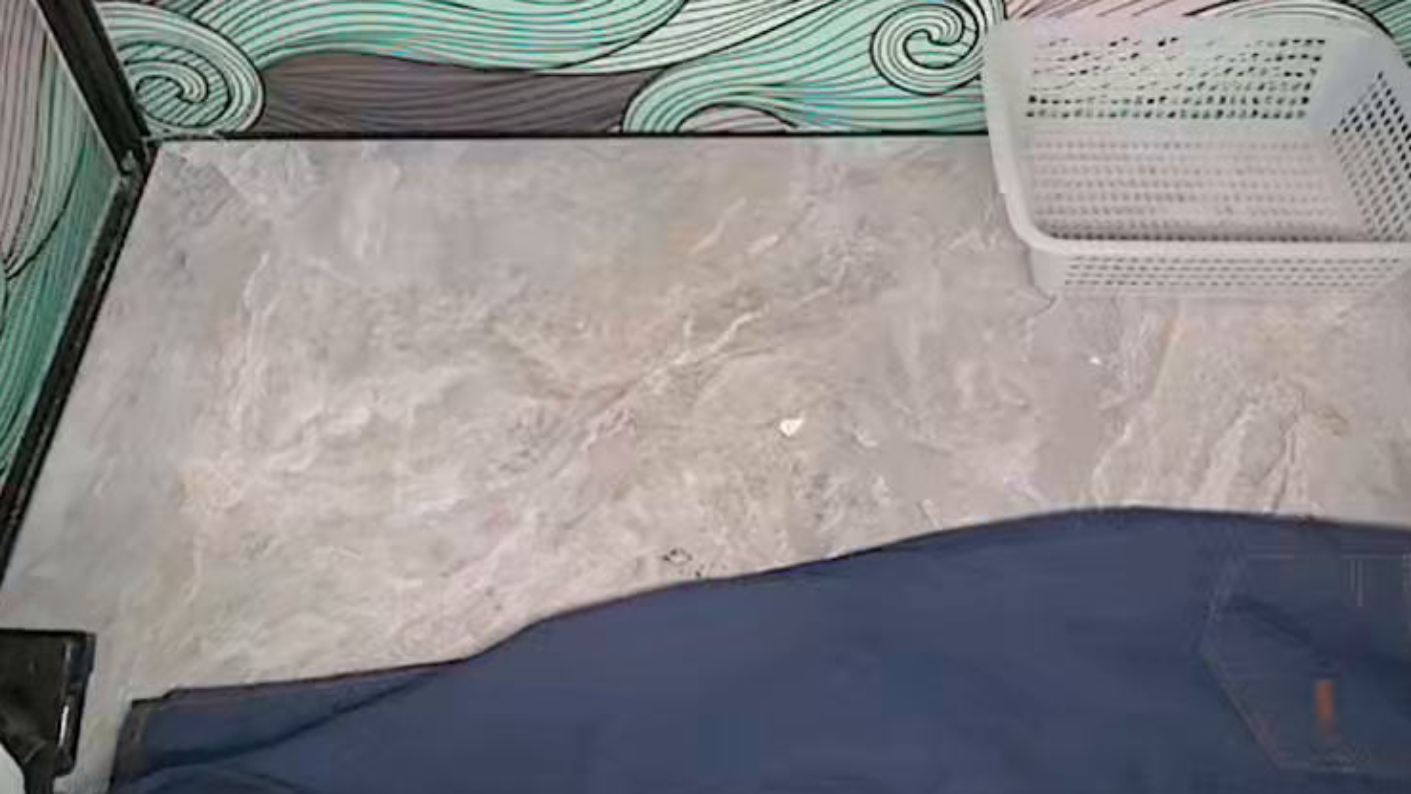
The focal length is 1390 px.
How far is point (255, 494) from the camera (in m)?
1.009
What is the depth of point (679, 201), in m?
1.212
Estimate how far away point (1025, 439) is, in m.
1.048
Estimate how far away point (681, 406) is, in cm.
106.5
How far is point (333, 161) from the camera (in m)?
1.245
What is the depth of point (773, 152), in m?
1.273
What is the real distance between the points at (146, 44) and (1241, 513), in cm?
97.9
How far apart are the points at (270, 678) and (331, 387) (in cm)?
23.9
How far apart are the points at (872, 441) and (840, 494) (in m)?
0.054
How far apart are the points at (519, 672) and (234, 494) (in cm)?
26.1
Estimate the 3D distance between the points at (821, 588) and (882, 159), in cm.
43.7
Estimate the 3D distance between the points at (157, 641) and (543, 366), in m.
0.335
